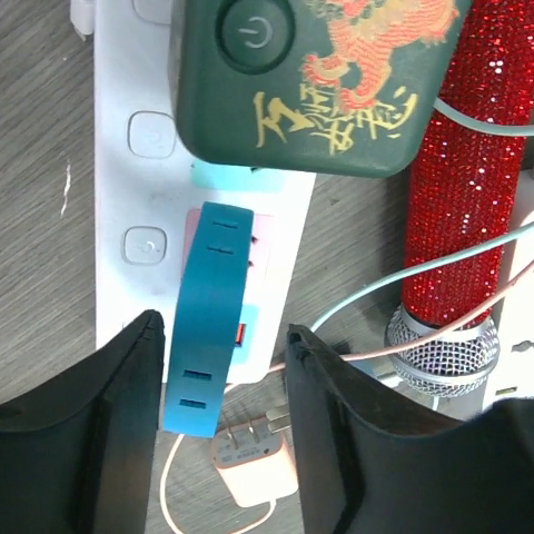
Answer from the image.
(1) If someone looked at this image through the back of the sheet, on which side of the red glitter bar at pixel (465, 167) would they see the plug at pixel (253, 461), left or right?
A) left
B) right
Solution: B) right
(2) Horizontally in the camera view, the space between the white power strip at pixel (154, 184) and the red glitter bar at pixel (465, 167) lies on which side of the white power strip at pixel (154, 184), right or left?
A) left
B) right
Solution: B) right
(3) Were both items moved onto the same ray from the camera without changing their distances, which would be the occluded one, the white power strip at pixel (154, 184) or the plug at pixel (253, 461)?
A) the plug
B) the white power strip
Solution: A) the plug
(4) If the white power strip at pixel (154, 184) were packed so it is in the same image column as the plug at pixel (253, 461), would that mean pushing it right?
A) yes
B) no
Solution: A) yes
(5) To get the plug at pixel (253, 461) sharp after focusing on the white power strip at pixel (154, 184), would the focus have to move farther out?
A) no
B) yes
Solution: B) yes
